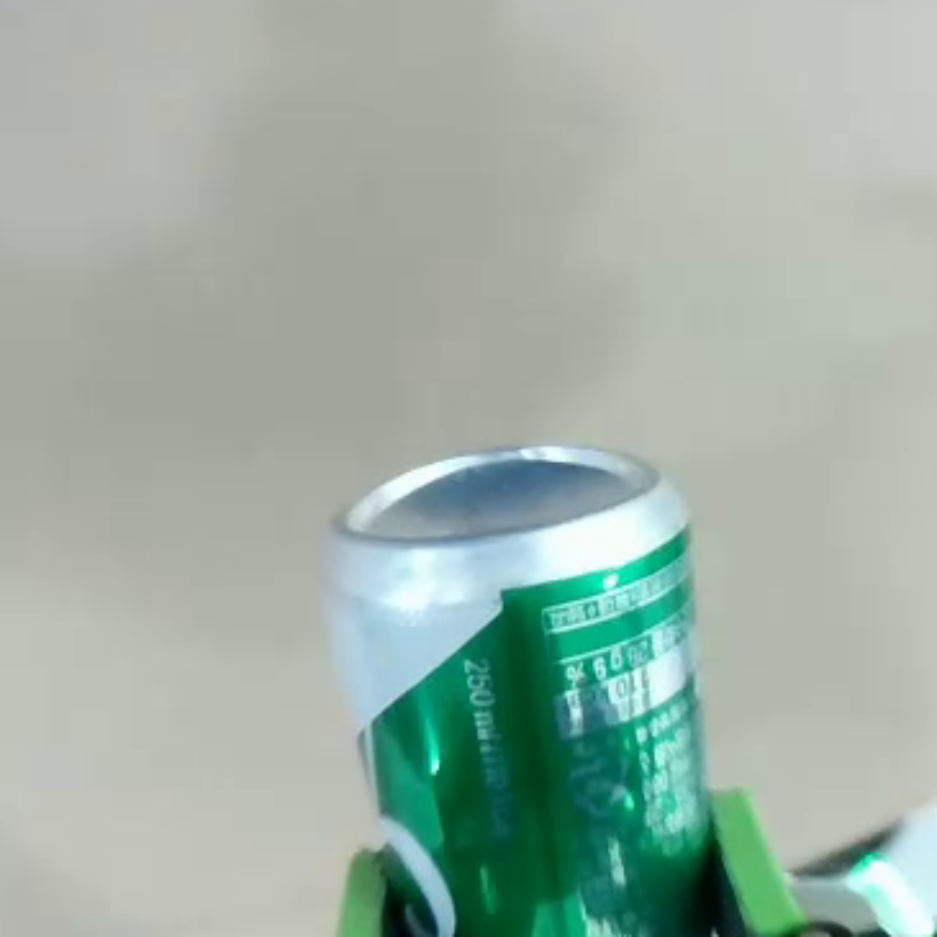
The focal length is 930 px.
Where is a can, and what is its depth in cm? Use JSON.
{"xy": [507, 584], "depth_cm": 10.5}
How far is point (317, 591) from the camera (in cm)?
36.3
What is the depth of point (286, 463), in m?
0.34
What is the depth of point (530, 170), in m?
0.32
